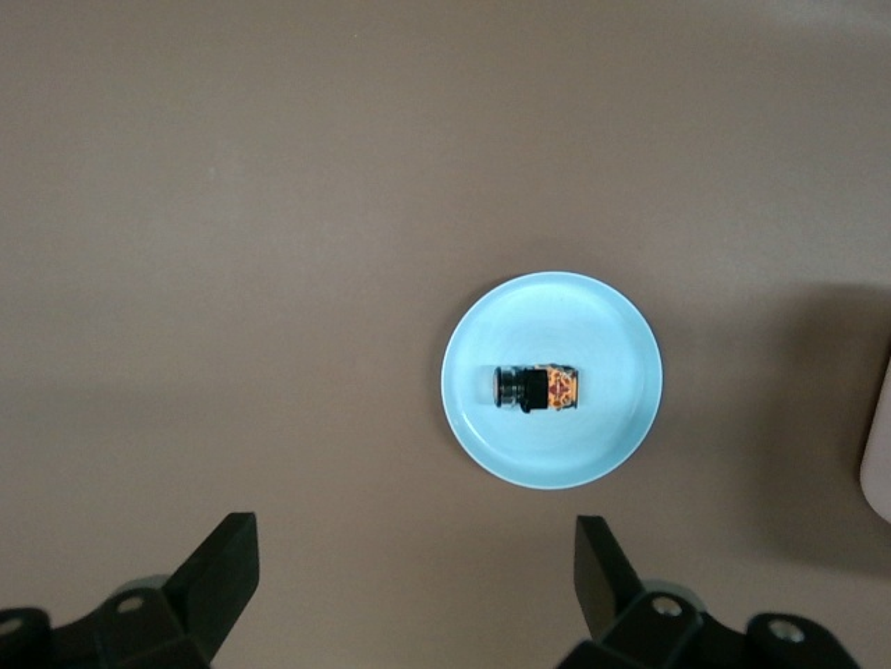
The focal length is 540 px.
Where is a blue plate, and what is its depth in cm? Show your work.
Position in the image: (549, 317)
Edge pixels: (442, 380), (661, 380)
Span in pixels = 661 - 442 = 219 px
Physical span: about 18.8 cm
Distance = focal length * physical span / span in pixels = 540 * 18.8 / 219 = 46.4 cm
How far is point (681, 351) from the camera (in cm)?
46.8
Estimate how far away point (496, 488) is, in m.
0.48
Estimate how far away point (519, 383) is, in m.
0.44
